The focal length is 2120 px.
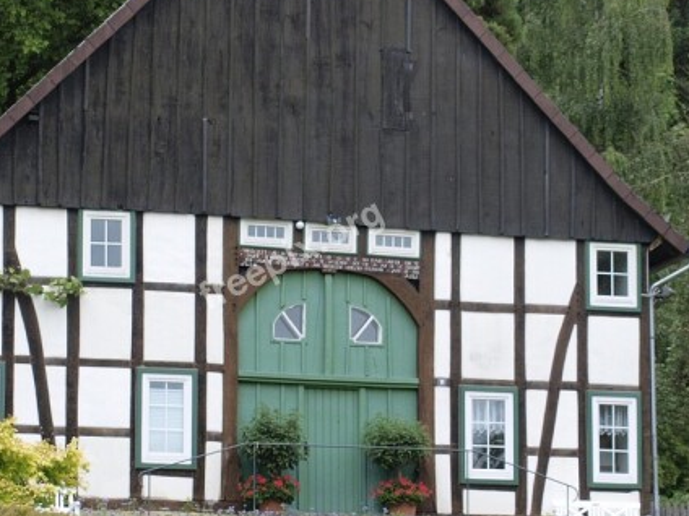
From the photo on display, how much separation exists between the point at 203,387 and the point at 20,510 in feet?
40.5

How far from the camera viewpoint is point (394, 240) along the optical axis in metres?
24.8

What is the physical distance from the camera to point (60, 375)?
76.9 feet

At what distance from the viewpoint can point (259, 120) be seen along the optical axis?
24520 mm

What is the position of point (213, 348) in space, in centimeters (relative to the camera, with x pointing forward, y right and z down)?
(2399, -148, 102)

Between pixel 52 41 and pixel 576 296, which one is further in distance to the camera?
pixel 52 41

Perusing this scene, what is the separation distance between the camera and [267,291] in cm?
2440

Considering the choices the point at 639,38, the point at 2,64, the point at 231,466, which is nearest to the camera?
the point at 231,466

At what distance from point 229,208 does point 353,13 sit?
2.82 metres

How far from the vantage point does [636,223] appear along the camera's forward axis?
83.9ft

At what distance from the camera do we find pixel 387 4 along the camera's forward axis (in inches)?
989

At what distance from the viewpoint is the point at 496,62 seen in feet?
82.9

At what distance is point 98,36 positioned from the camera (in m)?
23.8

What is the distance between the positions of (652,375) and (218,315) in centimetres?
536

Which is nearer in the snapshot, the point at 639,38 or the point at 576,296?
the point at 576,296

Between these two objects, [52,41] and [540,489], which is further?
[52,41]

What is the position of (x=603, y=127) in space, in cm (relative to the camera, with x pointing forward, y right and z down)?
(4017, 490, -247)

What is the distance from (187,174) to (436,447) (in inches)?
167

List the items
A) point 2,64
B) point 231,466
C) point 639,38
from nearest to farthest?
point 231,466, point 2,64, point 639,38

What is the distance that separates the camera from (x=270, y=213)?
24293mm

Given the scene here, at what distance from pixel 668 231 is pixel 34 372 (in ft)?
25.5

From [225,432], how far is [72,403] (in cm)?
176

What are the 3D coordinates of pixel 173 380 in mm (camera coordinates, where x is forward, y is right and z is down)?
(23787, -1928, 1379)
